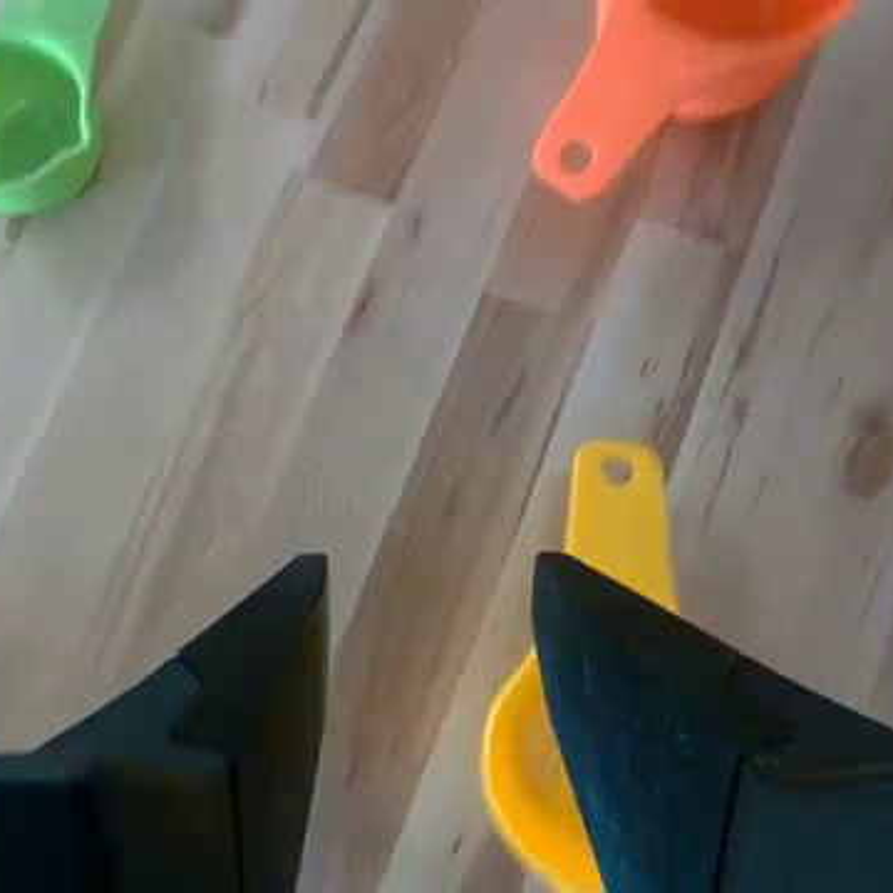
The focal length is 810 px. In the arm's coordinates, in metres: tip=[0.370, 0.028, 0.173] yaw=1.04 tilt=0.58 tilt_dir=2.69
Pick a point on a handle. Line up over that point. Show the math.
Handle: at (618, 102)
Spot straight below the gripper: (425, 625)
Error right in the image ≈ 0.067 m
Error up in the image ≈ 0.168 m
Image right, in the arm's axes = (cos(yaw), sin(yaw)) = (cos(1.04), sin(1.04)) = (0.506, 0.862)
Image up, in the arm's axes = (-sin(yaw), cos(yaw)) = (-0.862, 0.506)
Move = error right × image right + error up × image up = 0.067 × (0.506, 0.862) + 0.168 × (-0.862, 0.506) = (-0.111, 0.143) m
Target = tip + move = (0.370, 0.028) + (-0.111, 0.143) = (0.259, 0.171) m
Length of the move = √((-0.111)² + 0.143²) = 0.181 m
Lined up before moving (within 0.02 m)? 0.181 ≥ 0.02, so no
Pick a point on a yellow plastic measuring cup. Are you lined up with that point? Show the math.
Yellow plastic measuring cup: at (618, 522)
Spot straight below the gripper: (425, 625)
Error right in the image ≈ 0.062 m
Error up in the image ≈ 0.031 m
Image right, in the arm's axes = (cos(yaw), sin(yaw)) = (cos(1.04), sin(1.04)) = (0.506, 0.862)
Image up, in the arm's axes = (-sin(yaw), cos(yaw)) = (-0.862, 0.506)
Move = error right × image right + error up × image up = 0.062 × (0.506, 0.862) + 0.031 × (-0.862, 0.506) = (0.005, 0.069) m
Target = tip + move = (0.370, 0.028) + (0.005, 0.069) = (0.375, 0.097) m
Length of the move = √(0.005² + 0.069²) = 0.069 m
Lined up (within 0.02 m)? 0.069 ≥ 0.02, so no
